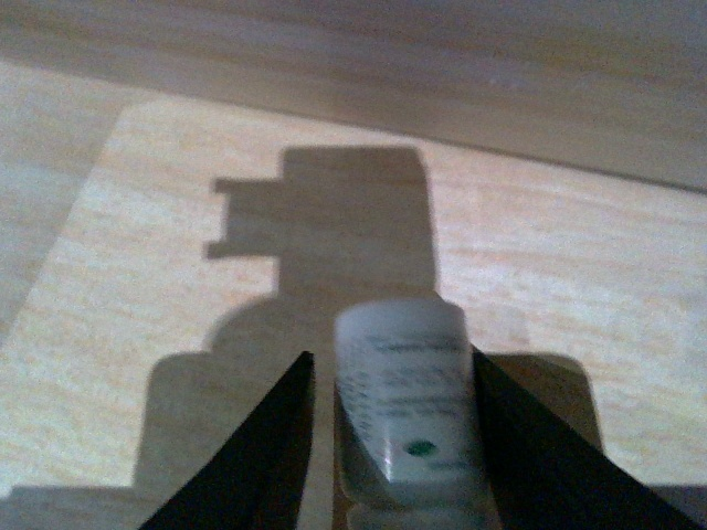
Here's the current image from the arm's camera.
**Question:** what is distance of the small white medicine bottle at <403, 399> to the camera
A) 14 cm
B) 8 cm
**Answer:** B) 8 cm

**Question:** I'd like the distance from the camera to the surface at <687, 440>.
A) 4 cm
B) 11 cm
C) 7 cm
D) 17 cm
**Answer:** B) 11 cm

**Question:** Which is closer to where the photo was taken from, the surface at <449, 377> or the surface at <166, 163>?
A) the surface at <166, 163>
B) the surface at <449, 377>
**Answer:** B) the surface at <449, 377>

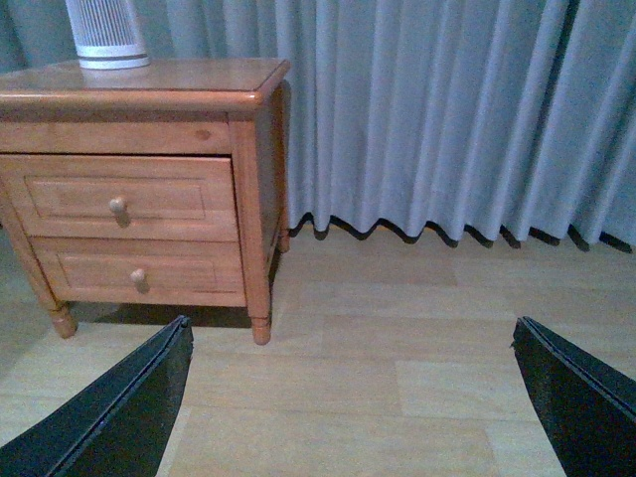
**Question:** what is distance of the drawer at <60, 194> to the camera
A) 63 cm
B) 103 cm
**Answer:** A) 63 cm

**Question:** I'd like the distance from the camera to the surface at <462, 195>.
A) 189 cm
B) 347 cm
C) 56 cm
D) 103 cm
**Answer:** D) 103 cm

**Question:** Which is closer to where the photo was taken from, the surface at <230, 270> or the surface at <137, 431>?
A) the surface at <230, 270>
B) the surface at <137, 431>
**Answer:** B) the surface at <137, 431>

